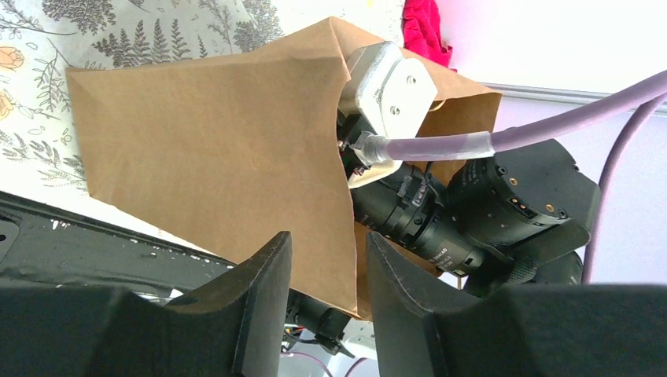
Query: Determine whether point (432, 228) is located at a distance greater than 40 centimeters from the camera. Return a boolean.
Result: false
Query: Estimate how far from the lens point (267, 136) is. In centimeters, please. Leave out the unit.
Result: 17.7
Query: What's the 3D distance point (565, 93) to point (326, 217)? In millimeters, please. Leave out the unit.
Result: 1018
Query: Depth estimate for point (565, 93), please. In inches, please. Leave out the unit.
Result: 35.9
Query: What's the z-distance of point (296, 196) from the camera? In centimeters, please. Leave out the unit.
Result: 17.5
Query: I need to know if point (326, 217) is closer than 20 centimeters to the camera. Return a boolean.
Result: true
